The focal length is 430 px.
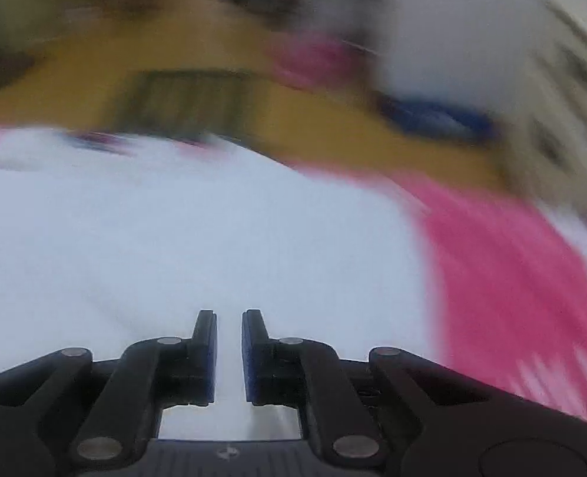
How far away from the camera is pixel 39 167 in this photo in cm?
32.0

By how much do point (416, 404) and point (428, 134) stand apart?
1212 mm

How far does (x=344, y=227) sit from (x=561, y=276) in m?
0.18

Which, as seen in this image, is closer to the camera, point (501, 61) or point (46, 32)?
point (501, 61)

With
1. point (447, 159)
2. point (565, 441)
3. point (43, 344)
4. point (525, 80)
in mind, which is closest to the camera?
point (565, 441)

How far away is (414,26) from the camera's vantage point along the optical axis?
1056 mm

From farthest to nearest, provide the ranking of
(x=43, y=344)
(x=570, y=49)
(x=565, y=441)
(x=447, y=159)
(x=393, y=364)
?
(x=447, y=159) > (x=570, y=49) > (x=43, y=344) > (x=393, y=364) > (x=565, y=441)

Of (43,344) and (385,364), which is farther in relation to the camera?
(43,344)

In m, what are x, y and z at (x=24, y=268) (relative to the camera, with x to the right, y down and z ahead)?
(-0.186, 0.024, 0.264)

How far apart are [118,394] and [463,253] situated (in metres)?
0.29

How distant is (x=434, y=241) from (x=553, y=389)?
5.63 inches

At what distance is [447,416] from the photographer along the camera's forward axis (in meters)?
0.07

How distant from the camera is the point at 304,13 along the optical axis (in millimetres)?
1309

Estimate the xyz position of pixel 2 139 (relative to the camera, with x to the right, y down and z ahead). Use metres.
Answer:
(-0.280, -0.096, 0.349)

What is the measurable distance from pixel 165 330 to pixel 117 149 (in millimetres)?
196

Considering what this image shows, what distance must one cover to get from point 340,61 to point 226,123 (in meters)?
0.71

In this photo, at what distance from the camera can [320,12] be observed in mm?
1274

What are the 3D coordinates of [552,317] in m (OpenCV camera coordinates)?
(0.193, 0.059, 0.279)

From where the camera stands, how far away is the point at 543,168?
0.82 meters

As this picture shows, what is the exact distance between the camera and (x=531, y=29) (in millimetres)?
934

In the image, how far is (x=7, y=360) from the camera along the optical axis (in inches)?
8.56

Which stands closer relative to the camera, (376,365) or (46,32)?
(376,365)

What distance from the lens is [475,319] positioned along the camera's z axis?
279mm
